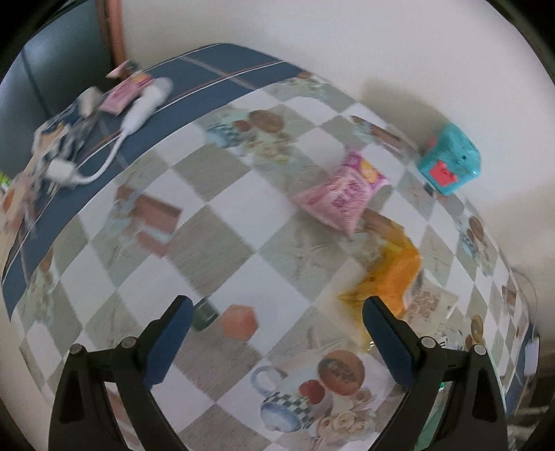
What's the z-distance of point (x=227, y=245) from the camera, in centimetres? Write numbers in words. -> Eighteen centimetres
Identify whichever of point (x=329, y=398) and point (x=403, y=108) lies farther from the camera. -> Point (x=403, y=108)
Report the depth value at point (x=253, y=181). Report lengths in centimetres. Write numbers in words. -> Twenty-one centimetres
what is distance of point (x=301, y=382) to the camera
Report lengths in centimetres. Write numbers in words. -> Fifteen centimetres
